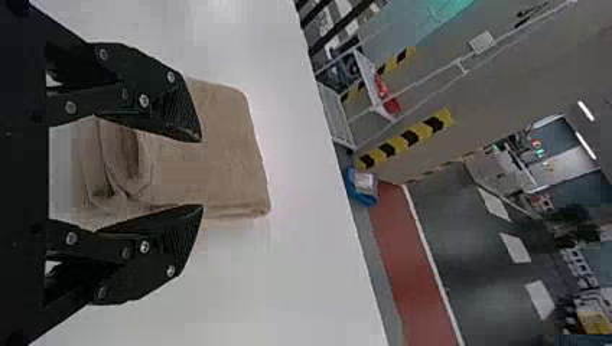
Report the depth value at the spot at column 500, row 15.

about 199.7 cm

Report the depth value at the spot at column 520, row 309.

about 441.7 cm

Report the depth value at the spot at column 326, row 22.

about 359.1 cm

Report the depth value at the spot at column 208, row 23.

about 52.2 cm

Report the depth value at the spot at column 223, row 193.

about 33.2 cm

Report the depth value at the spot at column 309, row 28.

about 313.3 cm

